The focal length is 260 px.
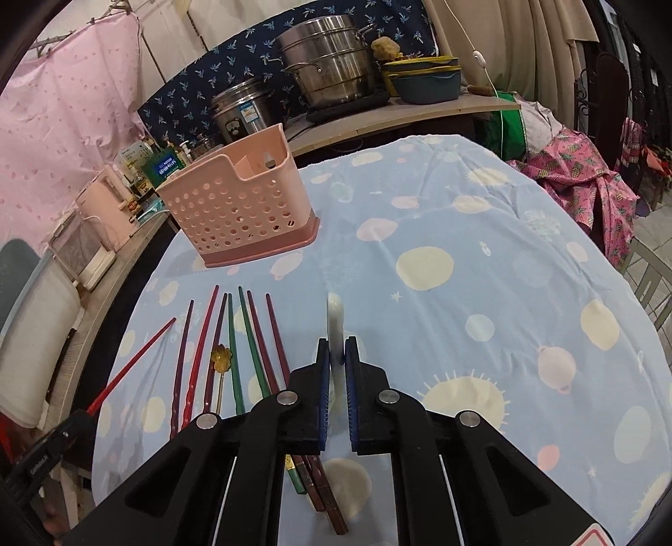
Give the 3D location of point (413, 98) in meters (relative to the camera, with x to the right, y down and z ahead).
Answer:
(0.221, -0.539, 0.600)

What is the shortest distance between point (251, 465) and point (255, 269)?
0.942 feet

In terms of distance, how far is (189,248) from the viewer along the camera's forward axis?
43.5 centimetres

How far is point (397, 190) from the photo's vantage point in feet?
1.119

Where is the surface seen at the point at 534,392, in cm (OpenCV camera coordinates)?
(13.4, 7.5, 12.7)

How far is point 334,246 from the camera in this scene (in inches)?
11.52

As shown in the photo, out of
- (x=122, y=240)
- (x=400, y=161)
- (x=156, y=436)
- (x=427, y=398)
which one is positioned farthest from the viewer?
(x=122, y=240)

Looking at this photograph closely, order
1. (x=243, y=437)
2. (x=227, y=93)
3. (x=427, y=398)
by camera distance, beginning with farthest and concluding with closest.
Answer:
(x=227, y=93)
(x=427, y=398)
(x=243, y=437)

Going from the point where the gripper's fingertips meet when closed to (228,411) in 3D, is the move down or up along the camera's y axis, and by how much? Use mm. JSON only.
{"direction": "down", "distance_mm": 77}

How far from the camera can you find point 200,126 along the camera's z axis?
98.1 cm

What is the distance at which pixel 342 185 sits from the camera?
0.399 metres

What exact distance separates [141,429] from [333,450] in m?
0.233

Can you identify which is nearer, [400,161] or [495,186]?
[495,186]

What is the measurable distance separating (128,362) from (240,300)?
0.225 metres

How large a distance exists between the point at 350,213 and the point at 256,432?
1.006 ft

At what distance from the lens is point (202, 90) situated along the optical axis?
0.833 m

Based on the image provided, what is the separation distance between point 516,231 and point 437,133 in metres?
0.556

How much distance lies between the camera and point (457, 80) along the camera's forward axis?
519 millimetres

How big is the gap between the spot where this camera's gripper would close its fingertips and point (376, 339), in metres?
0.077

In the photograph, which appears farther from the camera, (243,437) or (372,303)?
(372,303)

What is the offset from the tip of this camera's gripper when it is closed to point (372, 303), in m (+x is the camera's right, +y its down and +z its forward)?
(0.029, -0.018, 0.094)

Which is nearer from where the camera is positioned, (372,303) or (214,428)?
(214,428)

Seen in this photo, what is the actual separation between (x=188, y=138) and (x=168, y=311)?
3.832 feet

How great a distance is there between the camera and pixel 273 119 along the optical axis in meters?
0.813

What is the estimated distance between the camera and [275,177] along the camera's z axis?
260mm

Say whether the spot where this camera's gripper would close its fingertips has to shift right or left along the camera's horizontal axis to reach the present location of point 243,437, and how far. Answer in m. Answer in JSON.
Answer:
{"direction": "left", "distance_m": 0.025}

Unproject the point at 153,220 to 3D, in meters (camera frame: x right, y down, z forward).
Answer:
(-0.526, -0.177, 0.593)
